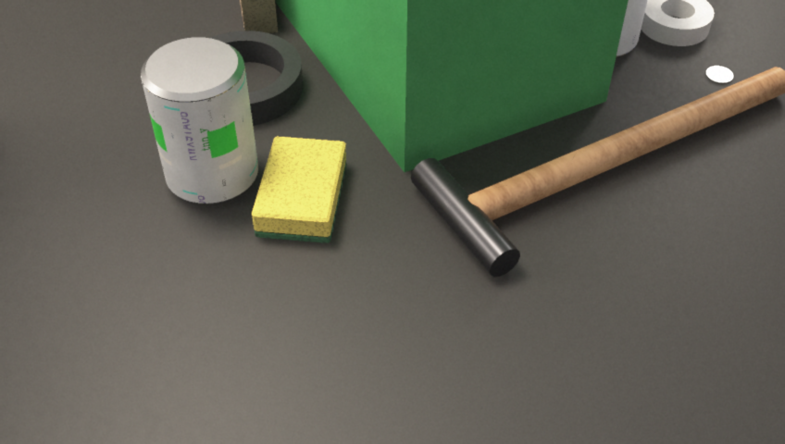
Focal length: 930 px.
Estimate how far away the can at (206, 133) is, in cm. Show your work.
Physical size: about 12.5 cm
Endpoints: (185, 39), (221, 201)
Apparent size = sqrt((221 - 185)^2 + (201 - 39)^2) = 166 px
Distance = focal length * physical size / apparent size = 930 * 12.5 / 166 = 70.0 cm
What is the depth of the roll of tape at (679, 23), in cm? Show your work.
Physical size: about 6.2 cm
Endpoints: (642, 23), (711, 23)
Apparent size = 711 - 642 = 69 px
Distance = focal length * physical size / apparent size = 930 * 6.2 / 69 = 83.6 cm
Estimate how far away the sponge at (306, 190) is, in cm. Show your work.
Physical size: about 6.1 cm
Endpoints: (261, 181), (339, 197)
Apparent size = sqrt((339 - 261)^2 + (197 - 181)^2) = 80 px
Distance = focal length * physical size / apparent size = 930 * 6.1 / 80 = 70.9 cm
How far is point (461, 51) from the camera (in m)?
0.691
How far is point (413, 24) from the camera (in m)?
0.652
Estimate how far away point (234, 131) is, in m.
0.685
